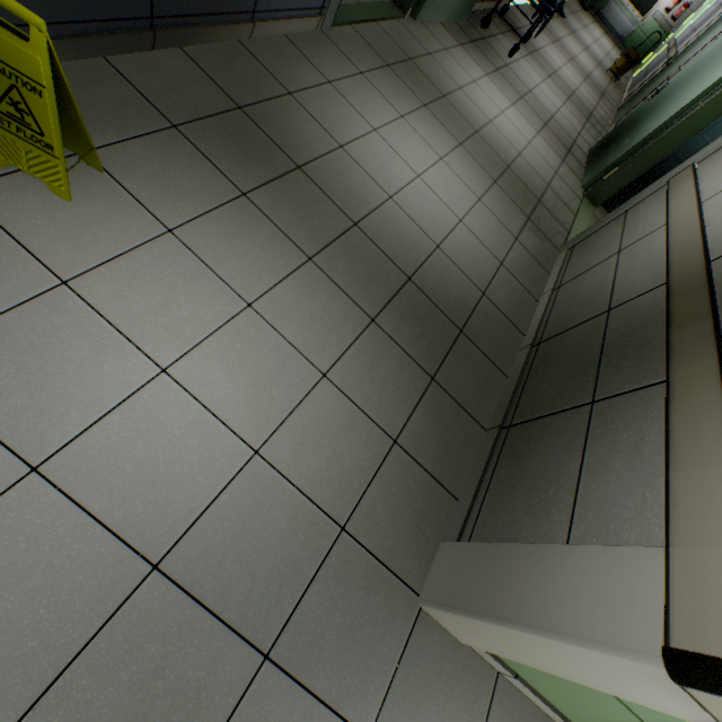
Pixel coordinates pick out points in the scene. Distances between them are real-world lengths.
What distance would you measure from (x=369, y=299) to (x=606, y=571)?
1.62 meters

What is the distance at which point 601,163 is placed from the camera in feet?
15.3

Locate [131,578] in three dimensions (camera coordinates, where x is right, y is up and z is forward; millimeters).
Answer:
(-748, -707, 1176)

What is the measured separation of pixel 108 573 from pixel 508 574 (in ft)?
4.49

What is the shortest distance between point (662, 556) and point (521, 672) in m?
0.98

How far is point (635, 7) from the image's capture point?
11359 millimetres

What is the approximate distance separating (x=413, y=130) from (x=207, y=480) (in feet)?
10.8

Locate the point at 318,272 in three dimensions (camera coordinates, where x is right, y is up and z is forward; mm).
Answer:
(-241, 504, 2053)

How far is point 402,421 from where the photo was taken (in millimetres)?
1938

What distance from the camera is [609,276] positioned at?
2504 mm

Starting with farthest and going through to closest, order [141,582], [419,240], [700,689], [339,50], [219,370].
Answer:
1. [339,50]
2. [419,240]
3. [219,370]
4. [141,582]
5. [700,689]

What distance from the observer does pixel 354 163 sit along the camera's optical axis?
261 centimetres

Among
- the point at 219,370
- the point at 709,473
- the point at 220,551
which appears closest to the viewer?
the point at 709,473

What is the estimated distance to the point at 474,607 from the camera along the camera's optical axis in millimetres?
1346

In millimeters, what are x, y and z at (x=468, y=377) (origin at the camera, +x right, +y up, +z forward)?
(693, -105, 2322)

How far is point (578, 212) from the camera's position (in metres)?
4.32

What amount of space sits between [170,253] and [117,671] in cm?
155

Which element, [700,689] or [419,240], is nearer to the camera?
[700,689]

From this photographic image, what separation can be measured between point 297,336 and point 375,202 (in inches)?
51.3

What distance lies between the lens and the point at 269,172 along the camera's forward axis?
2.17 metres

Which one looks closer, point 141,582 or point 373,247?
point 141,582

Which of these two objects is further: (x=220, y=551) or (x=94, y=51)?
(x=94, y=51)

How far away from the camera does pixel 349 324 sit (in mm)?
2016
